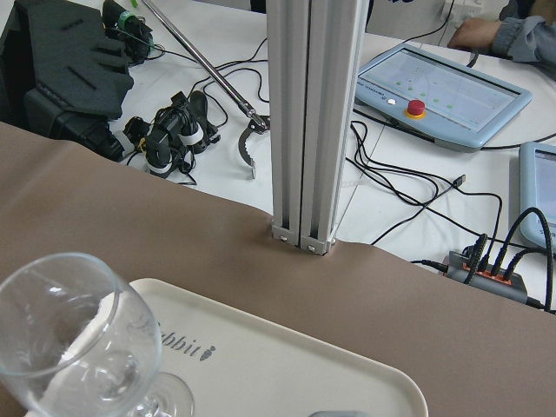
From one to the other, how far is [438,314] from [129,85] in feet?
1.986

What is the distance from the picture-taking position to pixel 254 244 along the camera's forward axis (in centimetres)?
44.7

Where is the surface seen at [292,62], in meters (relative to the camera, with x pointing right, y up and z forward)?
(0.009, 0.103, 0.286)

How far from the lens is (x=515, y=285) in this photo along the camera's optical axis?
1.636ft

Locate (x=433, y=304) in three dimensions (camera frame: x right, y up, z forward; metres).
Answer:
(0.154, -0.097, 0.399)

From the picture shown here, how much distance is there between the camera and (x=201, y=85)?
33.22 inches

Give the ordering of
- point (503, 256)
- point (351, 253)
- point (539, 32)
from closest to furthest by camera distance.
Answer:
point (351, 253) < point (503, 256) < point (539, 32)

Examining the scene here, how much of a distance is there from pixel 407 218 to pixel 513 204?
172 mm

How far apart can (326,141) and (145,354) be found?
0.205 m

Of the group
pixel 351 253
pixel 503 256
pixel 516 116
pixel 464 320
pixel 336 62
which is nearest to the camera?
pixel 336 62

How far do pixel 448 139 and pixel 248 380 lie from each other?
0.526 metres

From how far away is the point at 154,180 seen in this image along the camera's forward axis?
51.8 cm

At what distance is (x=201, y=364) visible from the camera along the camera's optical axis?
0.362 metres

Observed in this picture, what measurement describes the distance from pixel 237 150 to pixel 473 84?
474 mm

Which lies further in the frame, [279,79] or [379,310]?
[379,310]

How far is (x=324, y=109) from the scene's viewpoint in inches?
12.10

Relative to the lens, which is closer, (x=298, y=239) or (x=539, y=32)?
(x=298, y=239)

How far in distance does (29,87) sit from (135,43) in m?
0.277

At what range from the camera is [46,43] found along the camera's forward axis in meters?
0.633

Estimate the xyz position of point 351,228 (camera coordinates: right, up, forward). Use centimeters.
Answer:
(10.7, -3.2, 59.4)

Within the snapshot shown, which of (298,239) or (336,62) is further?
(298,239)

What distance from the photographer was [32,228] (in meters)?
0.468

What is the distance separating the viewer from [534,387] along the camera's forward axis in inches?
13.66
